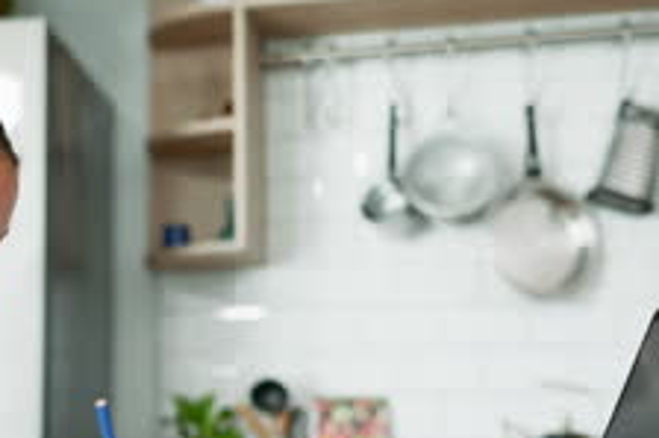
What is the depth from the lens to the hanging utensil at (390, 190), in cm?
285.0
